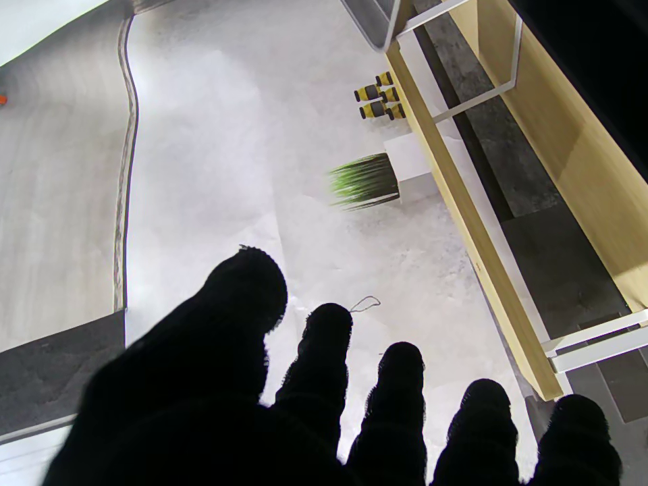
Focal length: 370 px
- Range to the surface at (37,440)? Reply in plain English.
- The surface at (37,440) lies at roughly 22.8 in from the camera.
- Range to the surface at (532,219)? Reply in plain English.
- The surface at (532,219) lies at roughly 20.5 in from the camera.
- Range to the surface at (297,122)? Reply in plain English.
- The surface at (297,122) lies at roughly 27.2 in from the camera.
